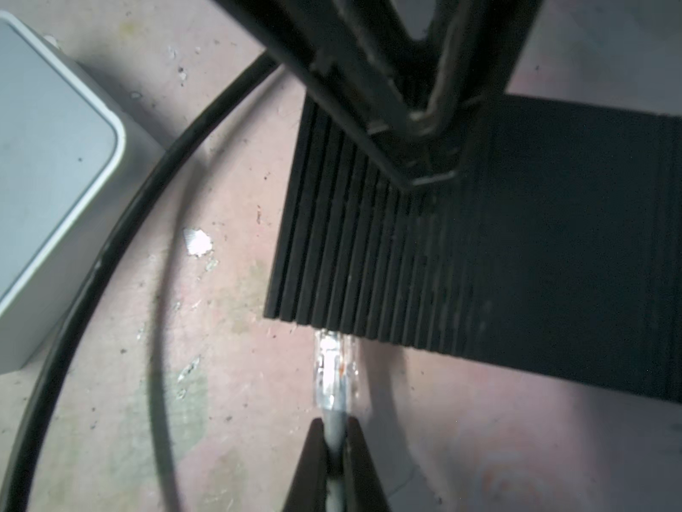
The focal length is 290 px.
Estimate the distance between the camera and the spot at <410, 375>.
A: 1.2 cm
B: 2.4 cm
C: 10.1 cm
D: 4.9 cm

C

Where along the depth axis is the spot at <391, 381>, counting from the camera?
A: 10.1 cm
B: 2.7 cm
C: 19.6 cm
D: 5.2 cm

A

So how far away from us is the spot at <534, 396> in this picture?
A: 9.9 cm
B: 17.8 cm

A

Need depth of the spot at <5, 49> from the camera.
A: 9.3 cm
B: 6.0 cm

A

